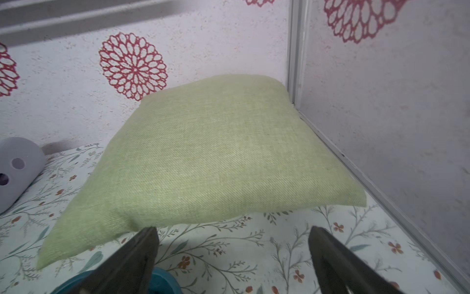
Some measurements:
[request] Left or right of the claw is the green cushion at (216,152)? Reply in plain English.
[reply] To line up with the green cushion, the gripper must shift left.
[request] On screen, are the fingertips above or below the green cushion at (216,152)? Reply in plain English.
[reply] In the photo, the fingertips are below the green cushion at (216,152).
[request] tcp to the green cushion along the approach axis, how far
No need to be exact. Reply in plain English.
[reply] Only counting the approach direction, the green cushion is forward of the fingertip plane by 13 cm.
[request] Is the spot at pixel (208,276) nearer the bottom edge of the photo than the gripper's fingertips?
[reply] Yes.
